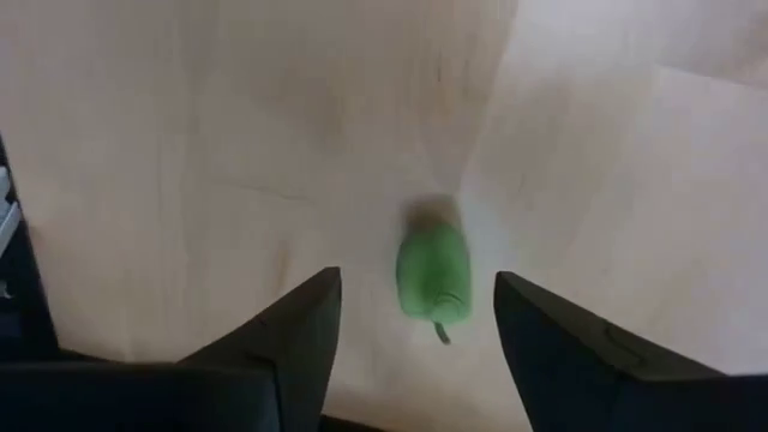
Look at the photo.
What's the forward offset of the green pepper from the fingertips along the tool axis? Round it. 0.02 meters.
